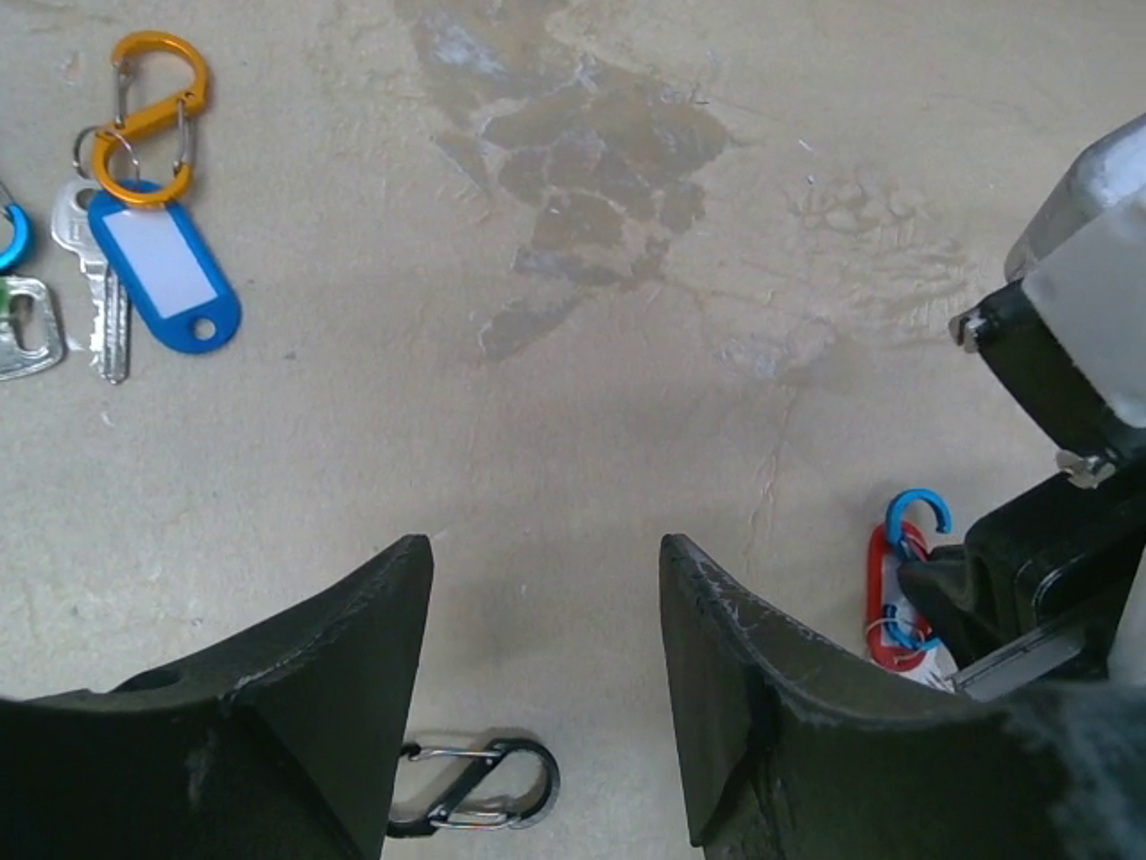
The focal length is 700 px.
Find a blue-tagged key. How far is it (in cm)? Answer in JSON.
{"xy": [156, 251], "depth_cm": 17.8}
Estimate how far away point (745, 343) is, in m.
0.227
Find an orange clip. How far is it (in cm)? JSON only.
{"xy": [185, 106], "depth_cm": 18.5}
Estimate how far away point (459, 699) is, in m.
0.188
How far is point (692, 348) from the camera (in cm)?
22.2
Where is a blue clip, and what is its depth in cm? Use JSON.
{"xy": [901, 502], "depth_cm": 22.7}
